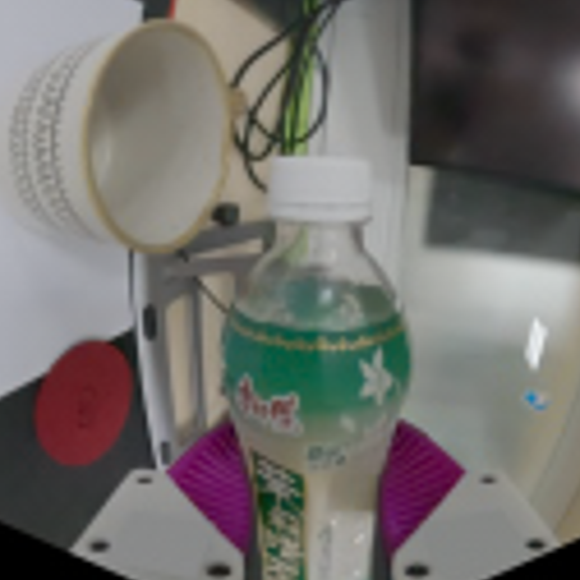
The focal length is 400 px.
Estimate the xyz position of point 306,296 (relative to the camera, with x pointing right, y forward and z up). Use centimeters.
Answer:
(0.4, 9.6, -0.2)

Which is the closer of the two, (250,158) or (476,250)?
(250,158)

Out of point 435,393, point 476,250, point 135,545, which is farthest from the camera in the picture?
point 435,393

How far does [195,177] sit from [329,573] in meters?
0.173

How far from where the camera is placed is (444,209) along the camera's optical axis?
1.396ft

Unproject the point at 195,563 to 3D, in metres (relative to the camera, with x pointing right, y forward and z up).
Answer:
(-0.020, 0.069, -0.059)

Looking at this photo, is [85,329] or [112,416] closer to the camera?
[85,329]

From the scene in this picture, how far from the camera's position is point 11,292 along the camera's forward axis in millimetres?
161

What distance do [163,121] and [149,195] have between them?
0.036 m

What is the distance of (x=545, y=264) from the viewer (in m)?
0.393

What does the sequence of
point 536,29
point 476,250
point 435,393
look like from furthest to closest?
point 435,393 > point 476,250 > point 536,29

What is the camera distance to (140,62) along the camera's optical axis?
14.4 cm

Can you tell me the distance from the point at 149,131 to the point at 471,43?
0.284 m

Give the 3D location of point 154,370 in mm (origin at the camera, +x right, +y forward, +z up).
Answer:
(-99, 279, -60)

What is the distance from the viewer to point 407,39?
1.191 ft

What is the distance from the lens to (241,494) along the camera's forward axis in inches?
3.95

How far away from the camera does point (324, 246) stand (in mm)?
99

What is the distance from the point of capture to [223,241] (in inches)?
13.36

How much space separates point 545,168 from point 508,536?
344 mm

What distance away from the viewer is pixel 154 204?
168 mm

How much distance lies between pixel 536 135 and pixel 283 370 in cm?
33.7

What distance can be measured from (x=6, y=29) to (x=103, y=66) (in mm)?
92

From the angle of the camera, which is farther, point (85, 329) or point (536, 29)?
point (536, 29)
